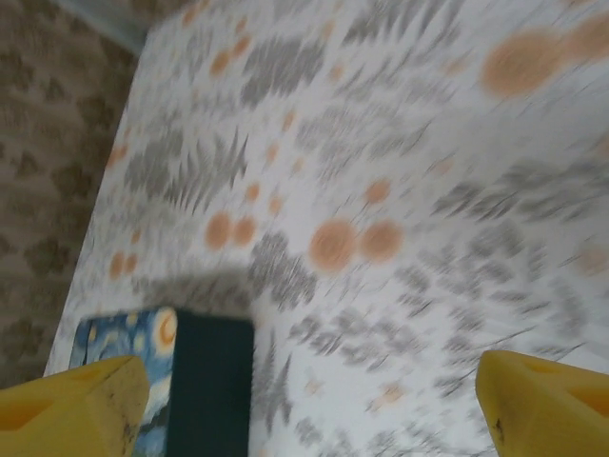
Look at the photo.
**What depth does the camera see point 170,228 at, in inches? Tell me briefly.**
It's 17.5 inches away.

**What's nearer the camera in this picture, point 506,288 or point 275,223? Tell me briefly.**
Point 506,288.

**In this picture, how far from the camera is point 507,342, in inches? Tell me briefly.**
Estimated at 7.7 inches.

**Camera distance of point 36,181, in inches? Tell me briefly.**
The camera is 24.9 inches from point 36,181.

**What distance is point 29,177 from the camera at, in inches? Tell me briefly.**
It's about 24.6 inches away.

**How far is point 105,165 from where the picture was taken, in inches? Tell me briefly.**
Looks like 28.2 inches.

